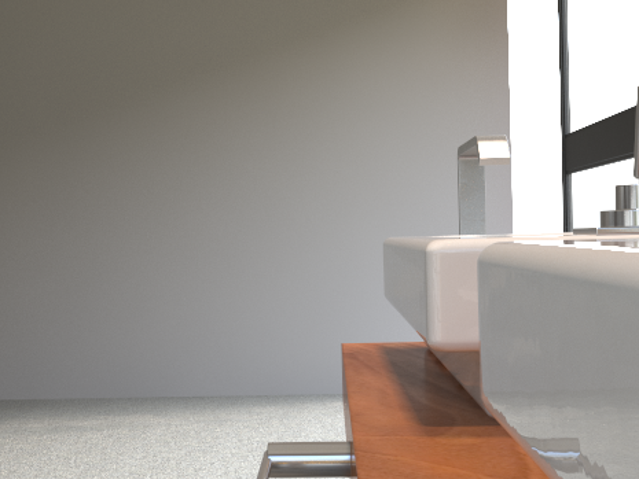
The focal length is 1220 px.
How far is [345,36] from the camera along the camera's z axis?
6581mm

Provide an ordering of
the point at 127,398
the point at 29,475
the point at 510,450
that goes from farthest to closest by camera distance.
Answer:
1. the point at 127,398
2. the point at 29,475
3. the point at 510,450

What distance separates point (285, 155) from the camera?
21.6 ft

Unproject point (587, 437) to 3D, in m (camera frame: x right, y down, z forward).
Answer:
(0.08, 0.06, 0.37)

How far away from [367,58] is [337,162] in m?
0.58

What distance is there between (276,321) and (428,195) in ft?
3.47

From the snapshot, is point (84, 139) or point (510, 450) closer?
point (510, 450)

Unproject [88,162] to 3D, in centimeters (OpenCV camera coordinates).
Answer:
(-126, -42, 659)

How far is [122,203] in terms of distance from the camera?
21.6 feet

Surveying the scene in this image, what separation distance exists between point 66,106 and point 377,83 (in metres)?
1.69

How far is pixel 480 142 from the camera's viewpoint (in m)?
1.63

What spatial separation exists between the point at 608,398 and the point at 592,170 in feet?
13.4

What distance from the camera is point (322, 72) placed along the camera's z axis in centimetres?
658

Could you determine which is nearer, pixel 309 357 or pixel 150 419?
pixel 150 419

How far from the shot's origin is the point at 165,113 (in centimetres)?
659

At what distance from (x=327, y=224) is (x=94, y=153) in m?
1.33

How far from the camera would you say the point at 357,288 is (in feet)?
21.6

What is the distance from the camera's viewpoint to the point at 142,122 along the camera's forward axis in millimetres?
6590

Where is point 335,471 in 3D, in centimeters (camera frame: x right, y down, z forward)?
(1, 20, 105)

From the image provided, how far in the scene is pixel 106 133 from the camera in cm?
659

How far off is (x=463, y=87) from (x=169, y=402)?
2292 mm

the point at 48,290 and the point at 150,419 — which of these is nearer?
the point at 150,419

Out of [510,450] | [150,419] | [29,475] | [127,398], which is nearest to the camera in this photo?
[510,450]
